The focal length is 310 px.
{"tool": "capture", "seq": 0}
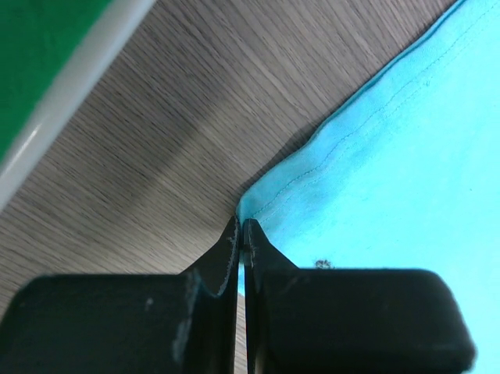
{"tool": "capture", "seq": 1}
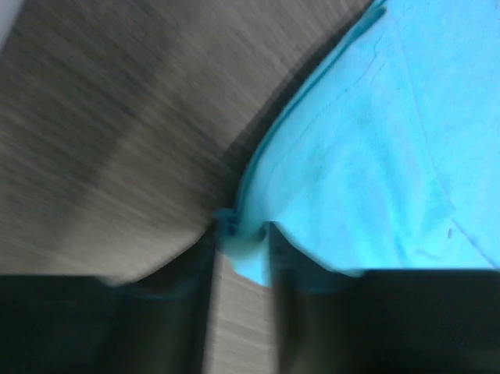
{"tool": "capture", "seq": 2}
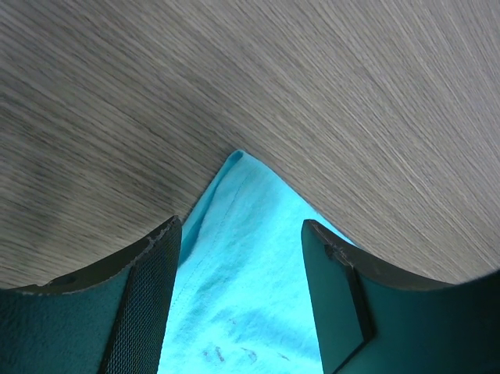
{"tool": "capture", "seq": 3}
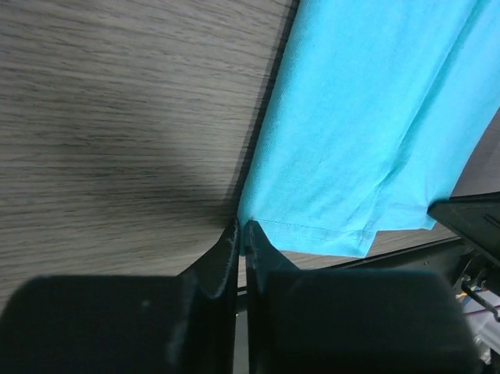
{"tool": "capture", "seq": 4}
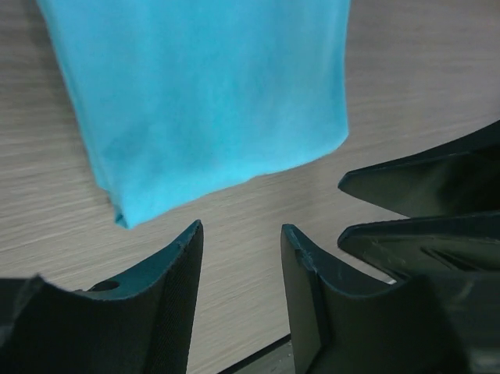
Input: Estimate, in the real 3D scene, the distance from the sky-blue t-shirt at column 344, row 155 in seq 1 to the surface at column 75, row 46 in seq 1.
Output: ~12.4 cm
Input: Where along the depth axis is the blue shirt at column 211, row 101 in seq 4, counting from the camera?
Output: ~20.9 cm
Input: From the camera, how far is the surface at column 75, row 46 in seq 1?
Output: ~10.1 cm
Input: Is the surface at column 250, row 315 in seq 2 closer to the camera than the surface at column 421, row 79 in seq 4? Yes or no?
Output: yes
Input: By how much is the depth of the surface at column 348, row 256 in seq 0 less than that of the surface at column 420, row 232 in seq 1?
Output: 3.6 cm
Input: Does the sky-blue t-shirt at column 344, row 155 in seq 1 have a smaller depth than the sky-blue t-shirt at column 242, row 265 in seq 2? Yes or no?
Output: yes
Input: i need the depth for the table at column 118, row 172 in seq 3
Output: ~11.0 cm
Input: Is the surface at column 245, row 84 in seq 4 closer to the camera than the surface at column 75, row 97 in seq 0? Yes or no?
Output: no
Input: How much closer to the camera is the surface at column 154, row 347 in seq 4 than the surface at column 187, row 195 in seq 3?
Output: 6.4 cm
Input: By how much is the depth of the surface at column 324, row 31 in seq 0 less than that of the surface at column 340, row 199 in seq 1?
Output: 4.2 cm
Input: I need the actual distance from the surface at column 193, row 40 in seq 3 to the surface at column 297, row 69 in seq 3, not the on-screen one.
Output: ~4.3 cm
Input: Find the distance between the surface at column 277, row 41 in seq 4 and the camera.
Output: ~22.3 cm
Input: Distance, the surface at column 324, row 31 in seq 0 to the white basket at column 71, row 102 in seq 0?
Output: ~10.7 cm
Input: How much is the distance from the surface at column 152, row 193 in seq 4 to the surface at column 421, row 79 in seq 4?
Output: ~34.8 cm
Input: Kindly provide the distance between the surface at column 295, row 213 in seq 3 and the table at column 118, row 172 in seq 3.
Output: ~9.0 cm
